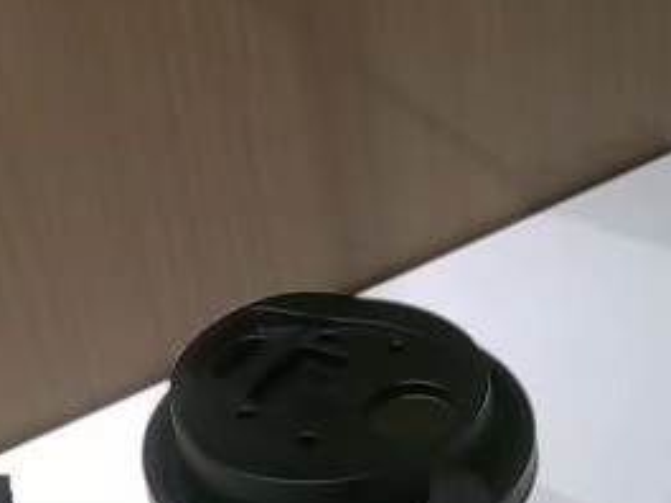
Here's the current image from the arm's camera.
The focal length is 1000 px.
| the spot at 222,168 depth | 0.41 m |
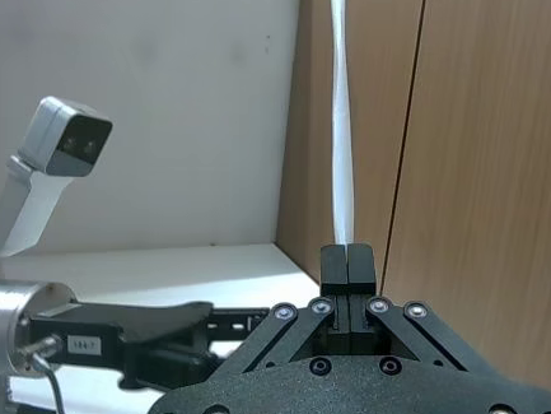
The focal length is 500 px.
| the spot at 57,185 depth | 0.32 m |
